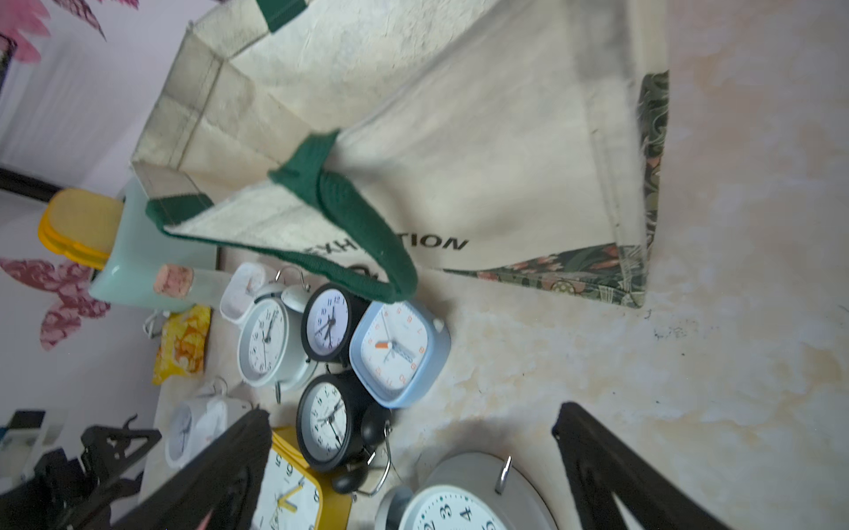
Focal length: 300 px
(1) how far is the white clock at 473,495 in front of gripper along the direction its pointing
Solution: The white clock at 473,495 lies ahead of the gripper tips, along the gripper axis, by 5.2 cm.
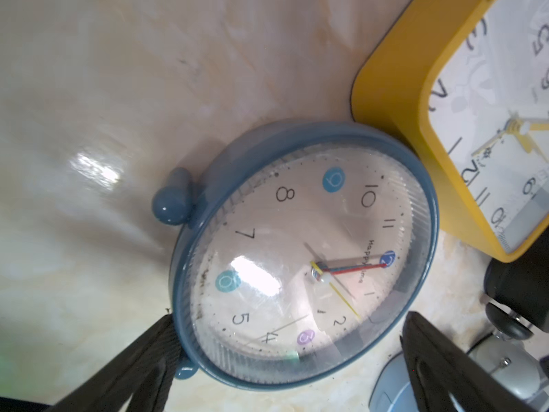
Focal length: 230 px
(2) how far is the yellow rectangular clock at 486,80 in front of gripper along the direction its pointing
Solution: The yellow rectangular clock at 486,80 lies ahead of the gripper tips, along the gripper axis, by 4.4 cm.
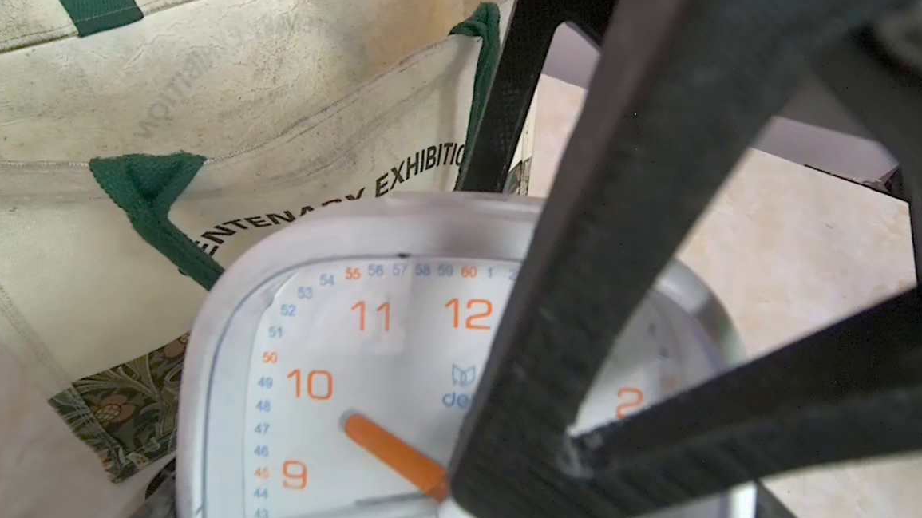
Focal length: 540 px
(3) how far is the canvas bag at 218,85 in front of gripper along the direction its pointing
Solution: The canvas bag lies ahead of the gripper tips, along the gripper axis, by 30.0 cm.
